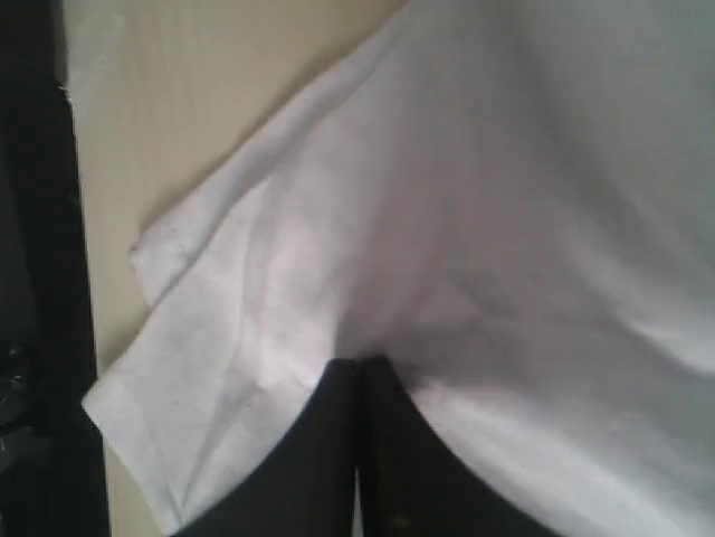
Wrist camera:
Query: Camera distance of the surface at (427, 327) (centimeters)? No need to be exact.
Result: That's 12 centimeters.
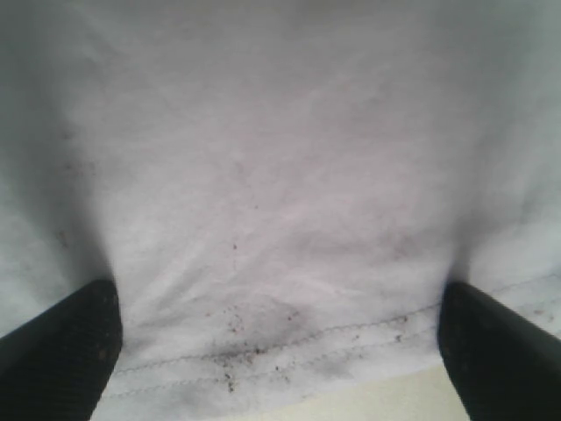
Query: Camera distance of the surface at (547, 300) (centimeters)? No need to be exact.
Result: That's 12 centimeters.
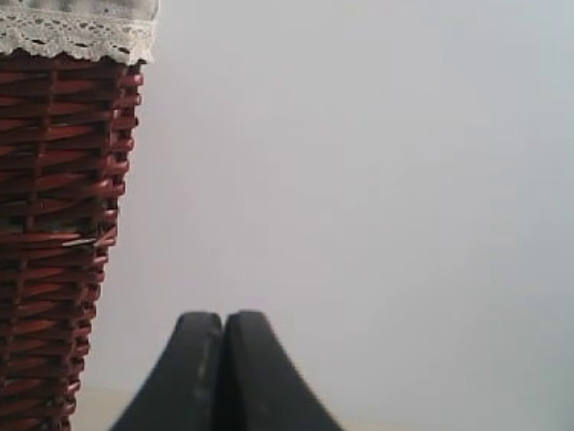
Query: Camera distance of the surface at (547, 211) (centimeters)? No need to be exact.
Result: That's 71 centimeters.
